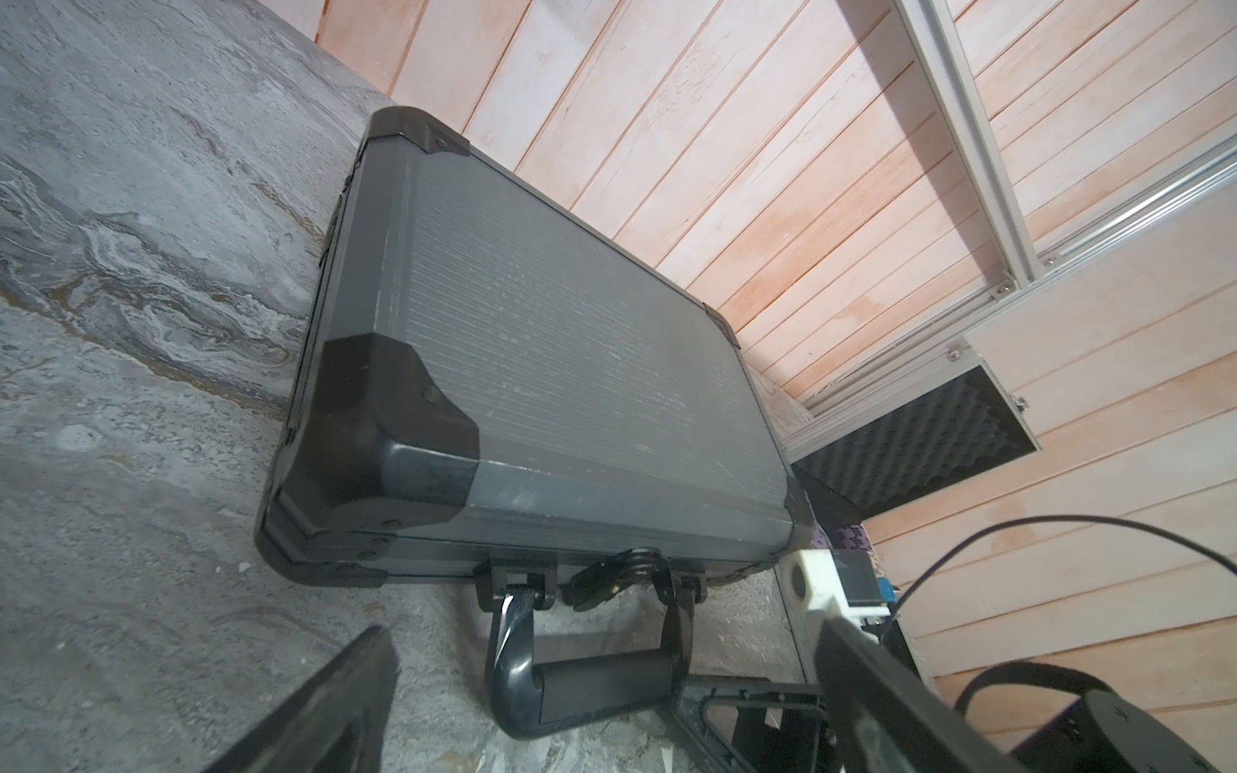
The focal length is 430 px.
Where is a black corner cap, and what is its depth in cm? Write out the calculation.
Location: (397, 122)
Endpoints: (368, 124), (461, 134)
Size in pixels = √((461 - 368)² + (134 - 124)²) = 94 px
Physical size ≈ 4.6 cm
Distance = focal length × physical size / size in pixels = 430 × 4.6 / 94 = 21.0 cm
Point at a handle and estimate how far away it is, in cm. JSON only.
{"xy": [547, 699], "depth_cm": 19.3}
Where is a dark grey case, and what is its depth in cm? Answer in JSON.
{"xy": [526, 411], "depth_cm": 16.9}
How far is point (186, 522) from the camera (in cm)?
16.5
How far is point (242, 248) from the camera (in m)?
0.24
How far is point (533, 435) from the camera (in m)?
0.17
